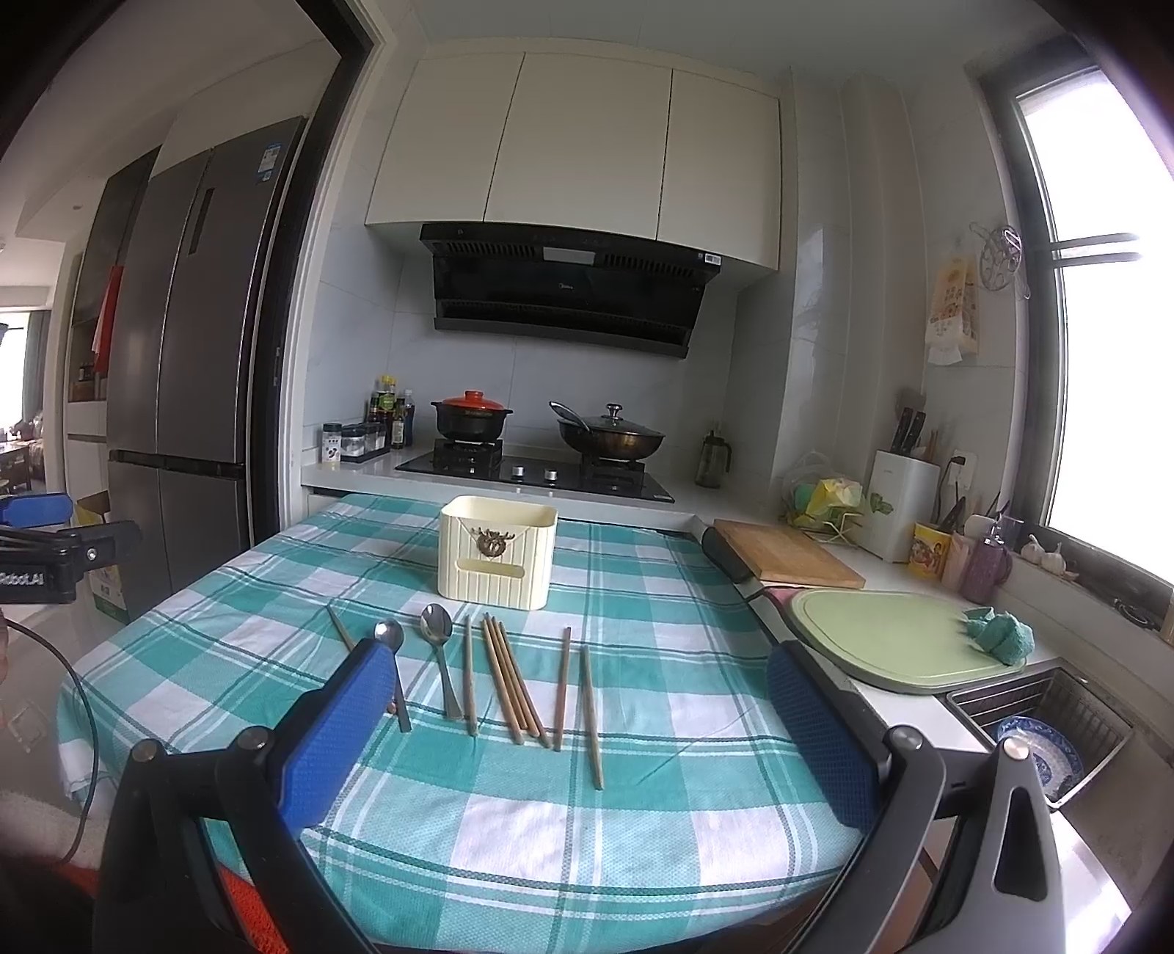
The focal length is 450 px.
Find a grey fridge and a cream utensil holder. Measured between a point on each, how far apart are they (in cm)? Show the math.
Grey fridge: pixel (210, 352), depth ≈ 88.8 cm
Cream utensil holder: pixel (495, 558), depth ≈ 60.3 cm
Offset across the image ≈ 104.0 cm
Depth offset = 88.8 − 60.3 = 28.5 cm
Straight-line distance = √(offset across the image² + depth offset²) = √(104.0² + 28.5²) = 107.8 cm
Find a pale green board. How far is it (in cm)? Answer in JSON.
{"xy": [894, 641], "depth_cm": 46.3}
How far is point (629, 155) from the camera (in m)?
1.031
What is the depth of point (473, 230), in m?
1.090
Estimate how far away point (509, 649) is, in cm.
50.6
